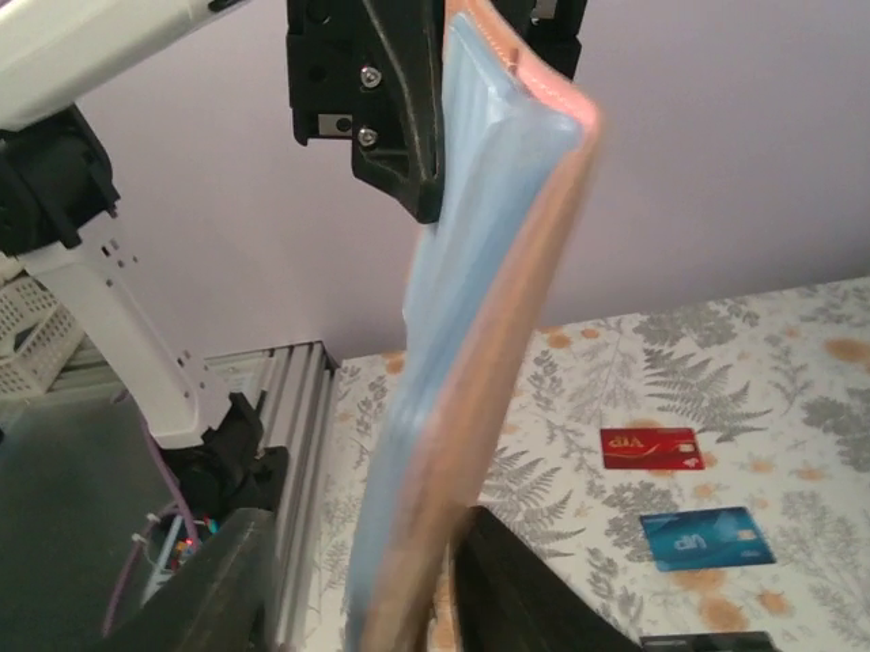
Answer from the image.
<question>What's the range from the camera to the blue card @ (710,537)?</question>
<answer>47.0 centimetres</answer>
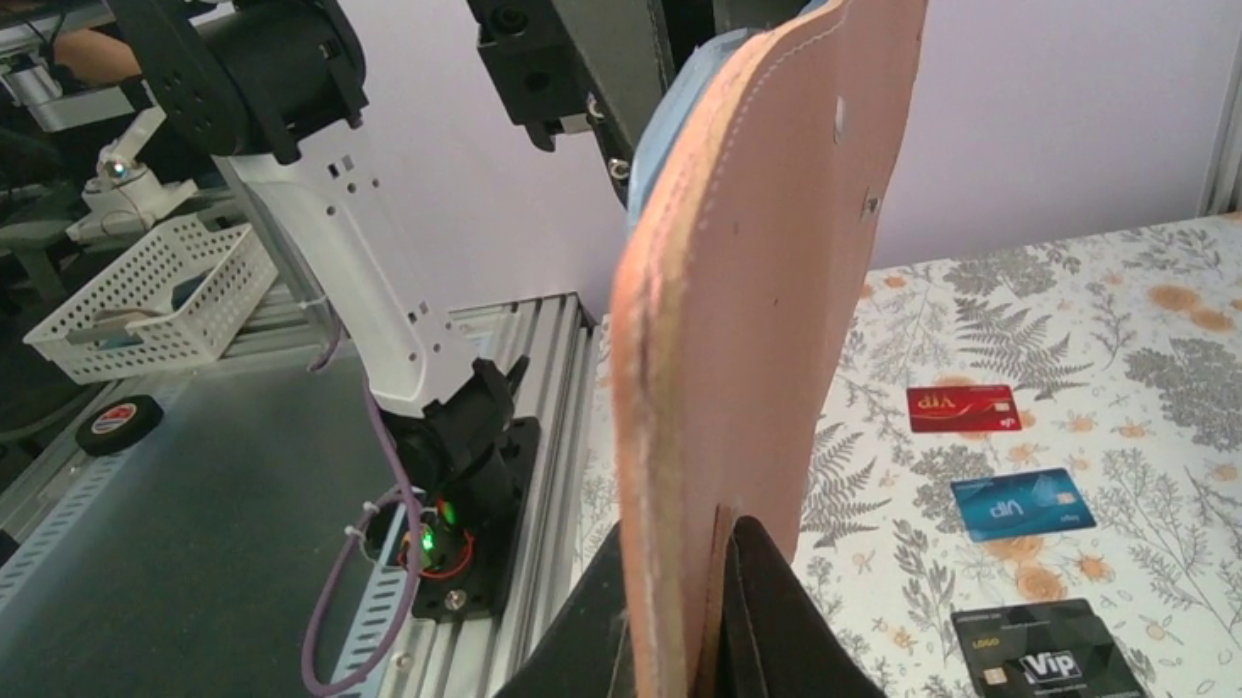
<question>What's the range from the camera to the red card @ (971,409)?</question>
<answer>60.6 centimetres</answer>
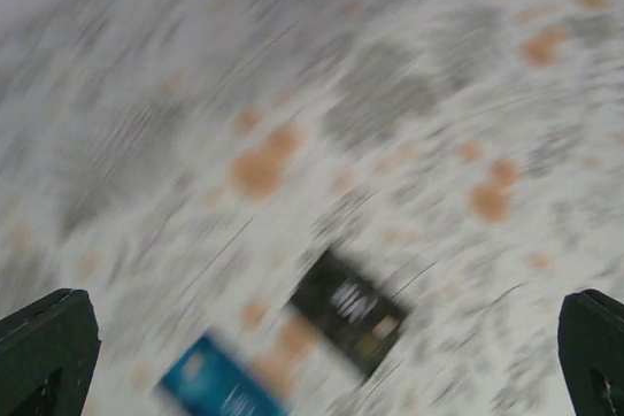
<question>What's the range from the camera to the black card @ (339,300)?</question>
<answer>40.2 centimetres</answer>
